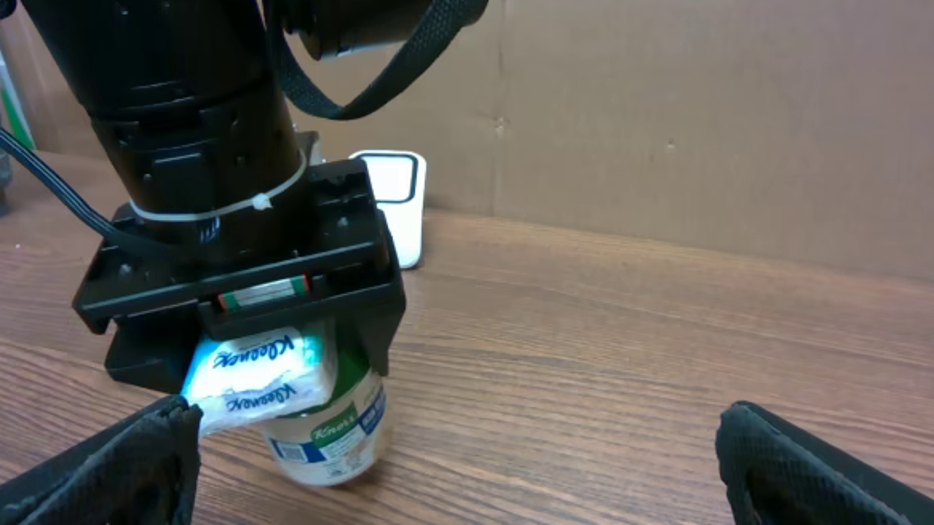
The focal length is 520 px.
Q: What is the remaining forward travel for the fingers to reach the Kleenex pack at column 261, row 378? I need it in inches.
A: 2.8in
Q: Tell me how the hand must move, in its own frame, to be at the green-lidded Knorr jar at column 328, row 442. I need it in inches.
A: 2.6in to the left, 4.5in down and 4.1in forward
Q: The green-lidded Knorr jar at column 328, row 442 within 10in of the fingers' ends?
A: yes
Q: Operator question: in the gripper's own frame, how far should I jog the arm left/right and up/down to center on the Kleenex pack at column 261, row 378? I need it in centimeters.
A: 7.3cm to the left and 4.9cm down
